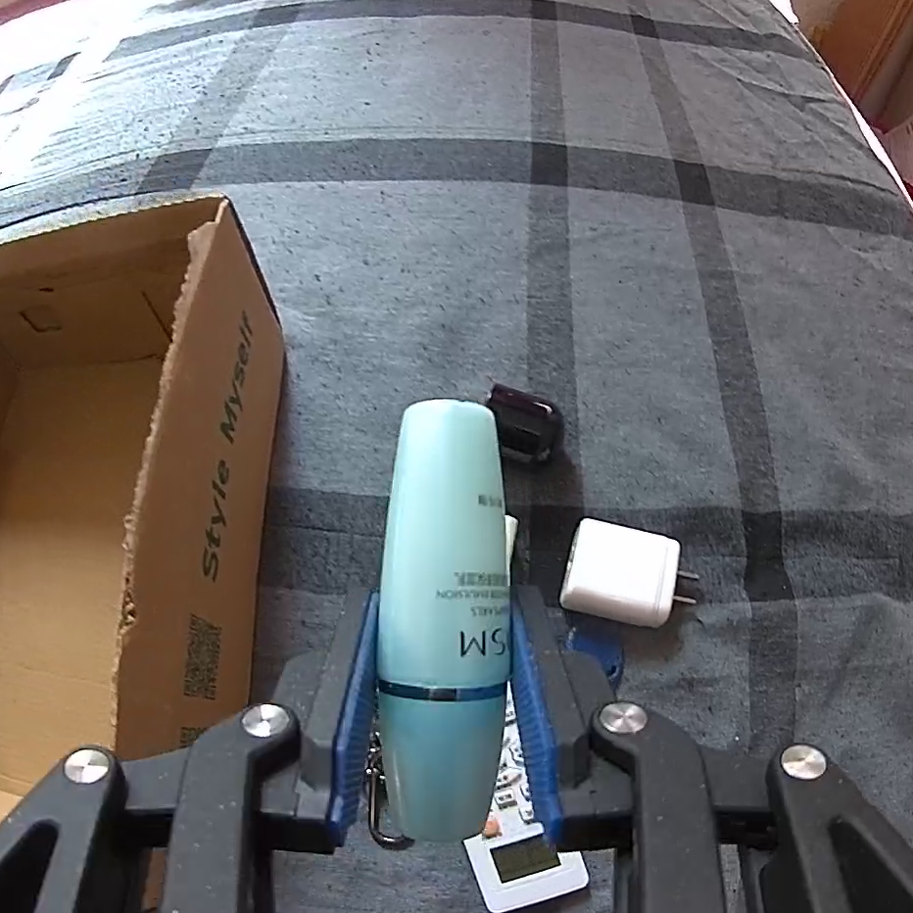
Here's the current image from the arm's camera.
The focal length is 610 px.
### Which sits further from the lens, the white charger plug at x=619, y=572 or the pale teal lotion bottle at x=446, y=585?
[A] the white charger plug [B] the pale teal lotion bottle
[A] the white charger plug

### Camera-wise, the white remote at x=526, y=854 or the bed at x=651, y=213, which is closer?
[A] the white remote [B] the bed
[A] the white remote

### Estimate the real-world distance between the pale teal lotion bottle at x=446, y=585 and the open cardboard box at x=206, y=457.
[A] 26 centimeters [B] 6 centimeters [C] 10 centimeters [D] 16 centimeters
[D] 16 centimeters

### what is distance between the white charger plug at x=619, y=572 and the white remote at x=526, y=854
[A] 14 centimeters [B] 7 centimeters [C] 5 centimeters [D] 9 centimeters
[A] 14 centimeters

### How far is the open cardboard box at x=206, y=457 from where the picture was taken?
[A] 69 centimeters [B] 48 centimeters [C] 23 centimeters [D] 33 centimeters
[C] 23 centimeters

